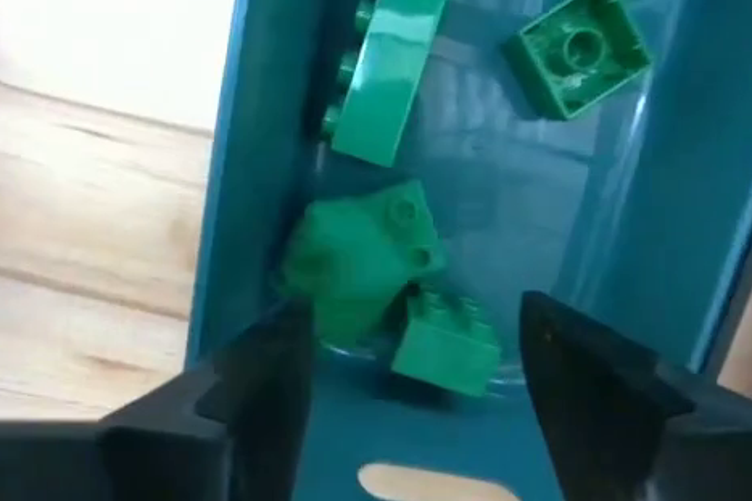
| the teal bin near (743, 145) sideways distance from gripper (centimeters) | 9.9 to the right |
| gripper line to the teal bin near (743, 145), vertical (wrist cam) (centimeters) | 2.6 up |
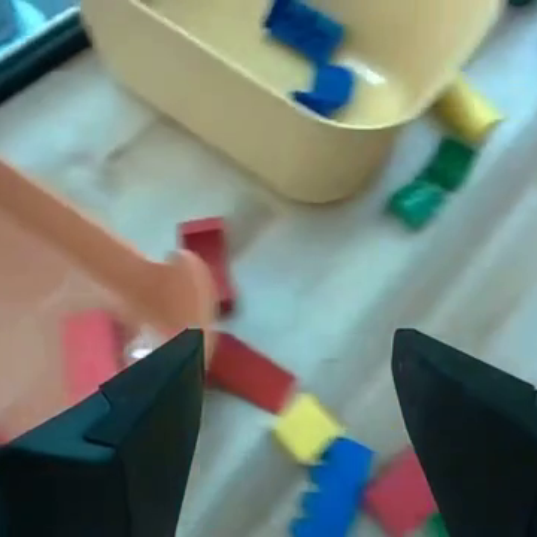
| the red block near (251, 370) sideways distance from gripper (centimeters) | 1.1 to the left |
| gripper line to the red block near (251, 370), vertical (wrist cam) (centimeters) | 11.1 down |
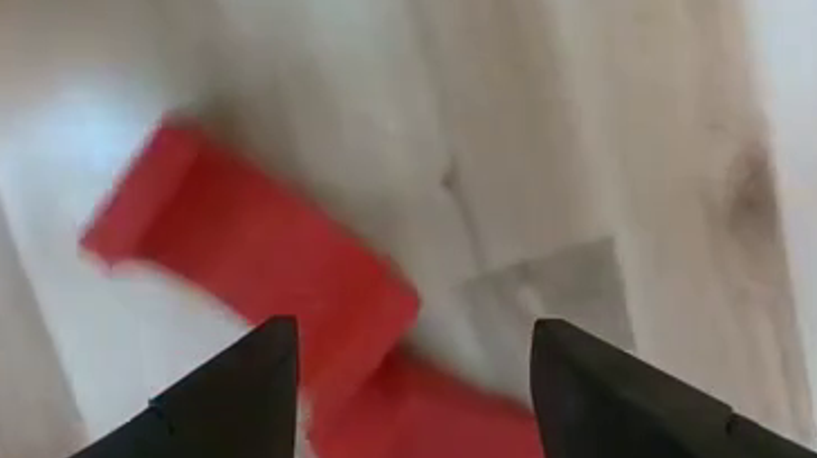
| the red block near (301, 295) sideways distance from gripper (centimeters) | 2.1 to the left |
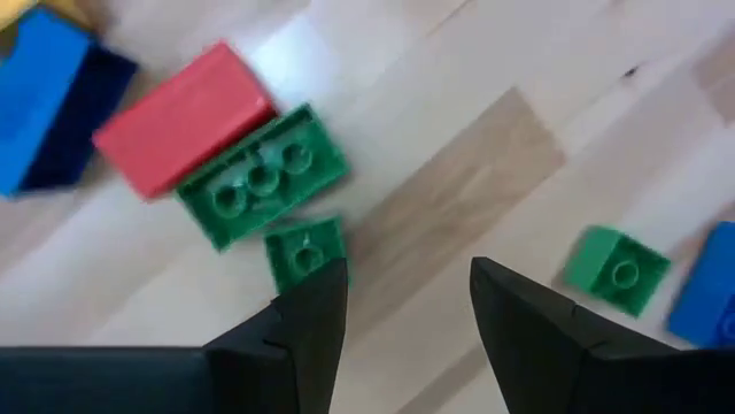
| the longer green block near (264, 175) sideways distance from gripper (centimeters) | 5.2 to the left |
